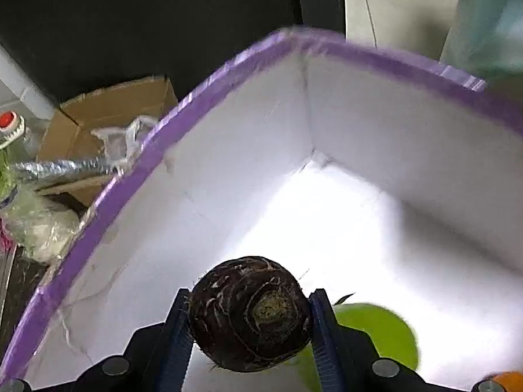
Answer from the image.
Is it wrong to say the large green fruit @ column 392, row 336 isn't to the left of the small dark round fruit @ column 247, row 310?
no

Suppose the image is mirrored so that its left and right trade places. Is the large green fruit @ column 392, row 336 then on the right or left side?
left

